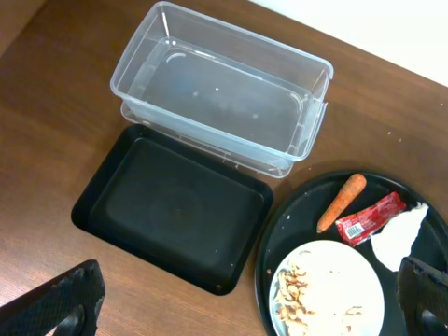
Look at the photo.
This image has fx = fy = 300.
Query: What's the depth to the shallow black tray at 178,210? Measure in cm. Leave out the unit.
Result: 50.5
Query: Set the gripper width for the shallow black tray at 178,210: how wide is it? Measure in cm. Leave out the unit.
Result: 19.6
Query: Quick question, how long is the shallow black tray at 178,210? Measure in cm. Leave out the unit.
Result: 28.0
